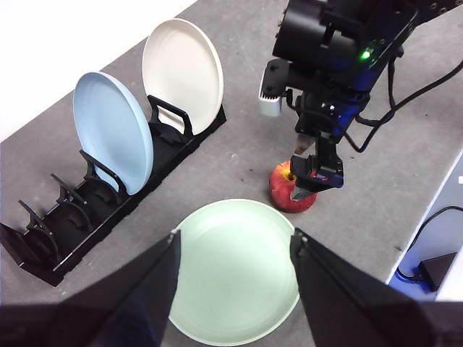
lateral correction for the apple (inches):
2.5 right
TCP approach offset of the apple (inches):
12.4
